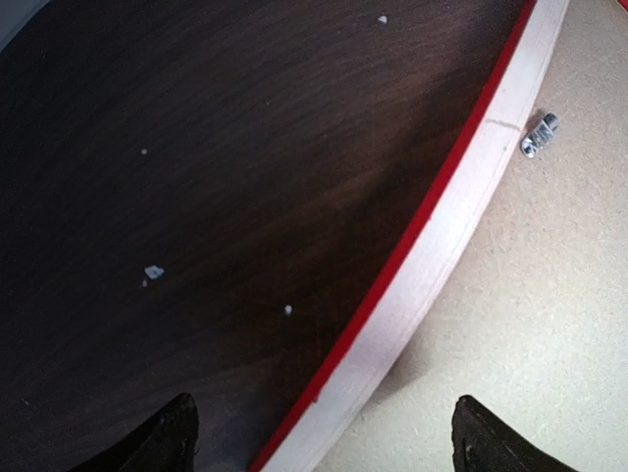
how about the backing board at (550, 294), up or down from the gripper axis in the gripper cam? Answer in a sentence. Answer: Aiming the end effector at the backing board at (550, 294) requires, in the camera image, a move up.
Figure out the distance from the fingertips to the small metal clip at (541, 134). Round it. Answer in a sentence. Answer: The gap from the gripper tips to the small metal clip at (541, 134) is around 14 centimeters.
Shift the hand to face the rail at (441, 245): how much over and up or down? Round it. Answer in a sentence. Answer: Relative to where the gripper currently aims, the rail at (441, 245) lies 4 centimeters to the right and 4 centimeters up.
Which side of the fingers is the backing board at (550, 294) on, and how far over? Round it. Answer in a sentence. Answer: The off-center distance of the backing board at (550, 294) from the gripper centerline is 10 centimeters to the right.
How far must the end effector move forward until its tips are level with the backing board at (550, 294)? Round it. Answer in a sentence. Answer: Projected onto the approach axis, the distance from the fingertips to the backing board at (550, 294) comes to 4 centimeters.
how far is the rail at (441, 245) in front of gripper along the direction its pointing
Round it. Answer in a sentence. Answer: The gripper's remaining advance to be level with the rail at (441, 245) is 4 centimeters.
